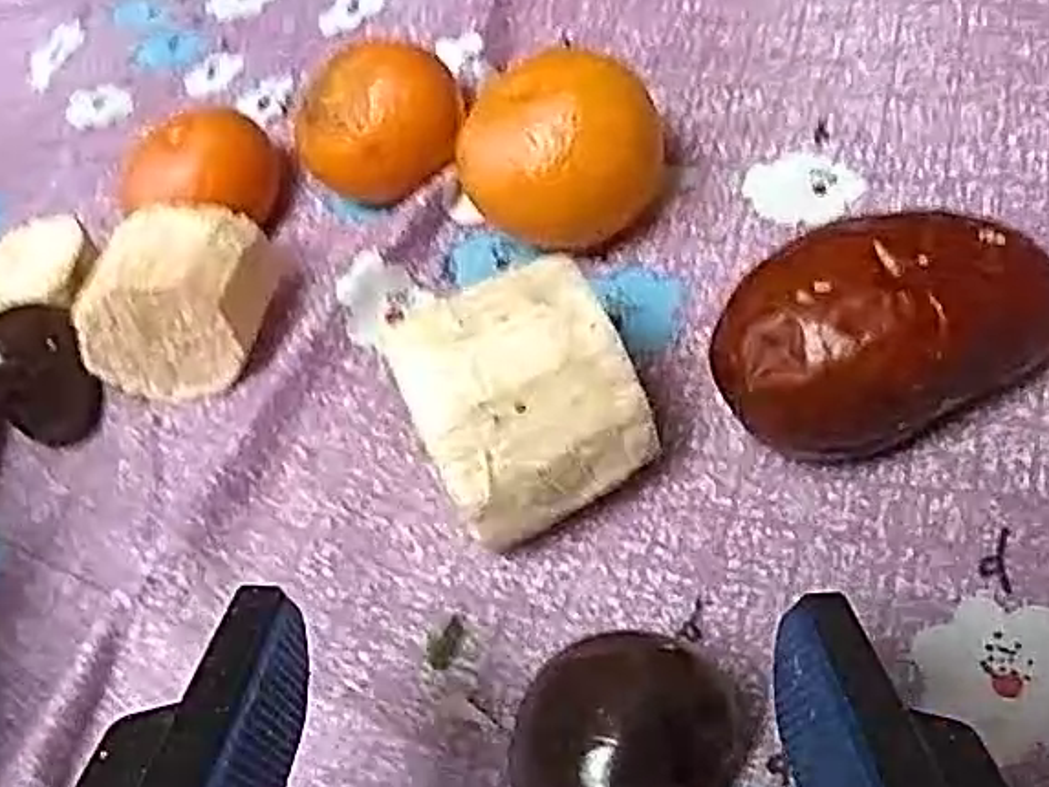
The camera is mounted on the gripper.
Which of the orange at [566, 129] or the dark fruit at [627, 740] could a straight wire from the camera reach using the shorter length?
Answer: The dark fruit
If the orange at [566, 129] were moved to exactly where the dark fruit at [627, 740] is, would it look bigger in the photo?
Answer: Yes
